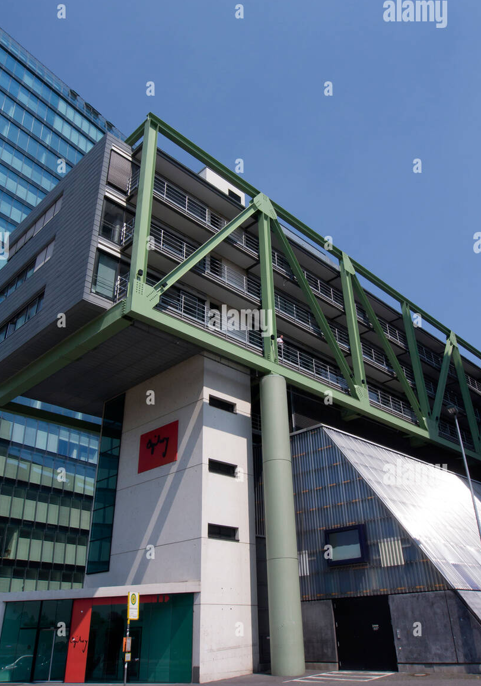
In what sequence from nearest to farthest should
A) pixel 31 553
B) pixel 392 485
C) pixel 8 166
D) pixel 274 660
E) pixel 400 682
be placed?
1. pixel 400 682
2. pixel 274 660
3. pixel 392 485
4. pixel 31 553
5. pixel 8 166

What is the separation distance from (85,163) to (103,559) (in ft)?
65.8

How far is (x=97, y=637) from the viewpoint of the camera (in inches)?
863

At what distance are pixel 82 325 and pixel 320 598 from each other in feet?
52.7

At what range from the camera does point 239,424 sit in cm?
2635

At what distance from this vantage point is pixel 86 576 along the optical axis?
89.8 feet

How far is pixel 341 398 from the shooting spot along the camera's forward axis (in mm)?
30768

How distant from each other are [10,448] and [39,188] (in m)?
29.1

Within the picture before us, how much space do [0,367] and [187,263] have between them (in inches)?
467

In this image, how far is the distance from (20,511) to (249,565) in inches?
1258

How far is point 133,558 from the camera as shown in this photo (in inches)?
991

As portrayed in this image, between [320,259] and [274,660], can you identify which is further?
[320,259]

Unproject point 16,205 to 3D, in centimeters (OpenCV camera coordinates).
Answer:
(-2326, -1431, 5642)

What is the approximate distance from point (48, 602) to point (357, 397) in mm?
19404

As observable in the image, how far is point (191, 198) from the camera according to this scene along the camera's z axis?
29912 mm

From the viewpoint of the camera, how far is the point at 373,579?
2215cm

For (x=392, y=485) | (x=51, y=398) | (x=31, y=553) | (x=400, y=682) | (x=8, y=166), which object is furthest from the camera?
(x=8, y=166)

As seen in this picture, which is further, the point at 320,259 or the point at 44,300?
the point at 320,259

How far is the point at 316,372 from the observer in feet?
111

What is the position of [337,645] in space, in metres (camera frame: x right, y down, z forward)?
(4.08, 12.65, 22.54)

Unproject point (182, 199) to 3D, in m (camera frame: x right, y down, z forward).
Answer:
(-3.10, -7.66, 28.97)

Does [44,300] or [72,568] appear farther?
[72,568]

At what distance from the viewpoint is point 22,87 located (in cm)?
6405
